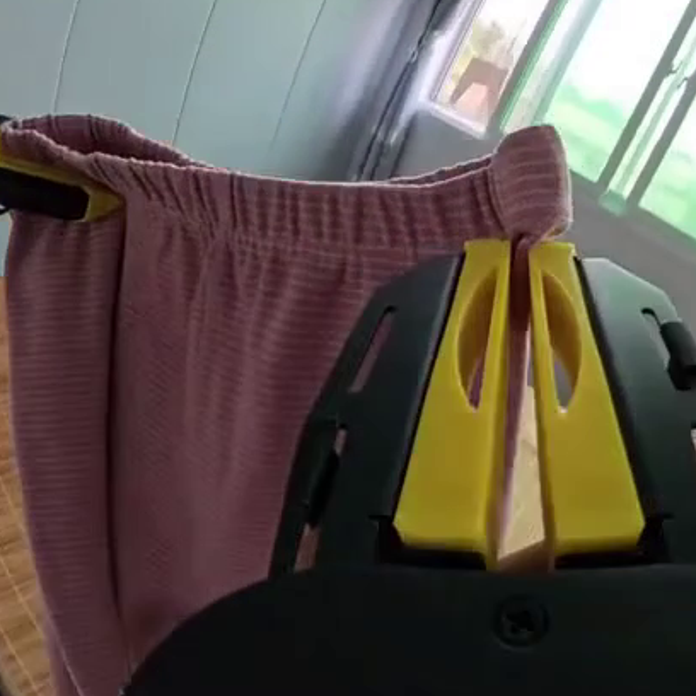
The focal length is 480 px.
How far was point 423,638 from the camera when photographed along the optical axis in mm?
52

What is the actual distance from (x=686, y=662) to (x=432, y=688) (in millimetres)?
28

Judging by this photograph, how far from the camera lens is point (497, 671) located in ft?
0.152

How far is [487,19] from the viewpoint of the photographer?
262.5 centimetres

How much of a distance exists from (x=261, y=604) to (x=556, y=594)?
0.037m

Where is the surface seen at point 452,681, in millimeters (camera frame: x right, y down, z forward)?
(8, 38, 47)

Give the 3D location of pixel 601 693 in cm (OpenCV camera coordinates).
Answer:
(2.3, 3.9, 4.1)

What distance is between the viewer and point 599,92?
232.5 cm

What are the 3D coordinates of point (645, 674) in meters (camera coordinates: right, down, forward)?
(0.028, 0.038, 0.040)

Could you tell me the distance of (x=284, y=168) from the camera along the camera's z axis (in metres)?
2.981

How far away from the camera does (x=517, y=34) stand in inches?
99.45

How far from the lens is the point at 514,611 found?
0.051 m

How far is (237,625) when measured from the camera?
59 mm

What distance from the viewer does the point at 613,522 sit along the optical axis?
0.193ft
